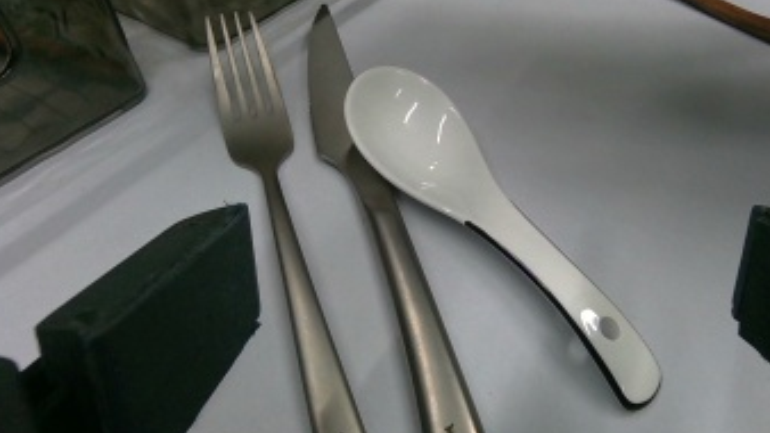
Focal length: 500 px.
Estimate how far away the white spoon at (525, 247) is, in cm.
15.7
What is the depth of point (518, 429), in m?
0.126
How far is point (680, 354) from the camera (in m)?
0.145
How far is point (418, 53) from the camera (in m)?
0.229
